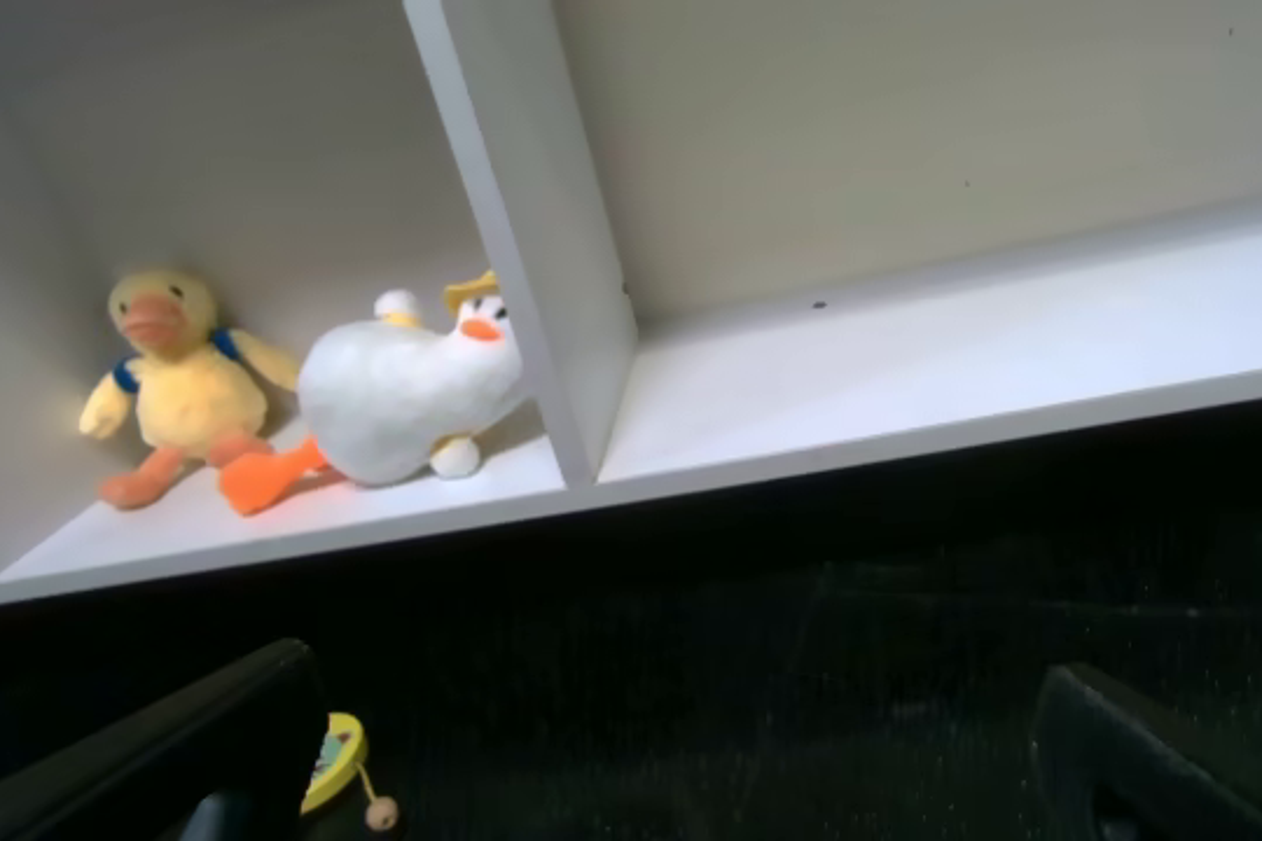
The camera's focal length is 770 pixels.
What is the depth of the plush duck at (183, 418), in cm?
43.6
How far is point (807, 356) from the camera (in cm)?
39.2
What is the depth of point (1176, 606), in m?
0.309
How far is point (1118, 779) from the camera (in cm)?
8.0
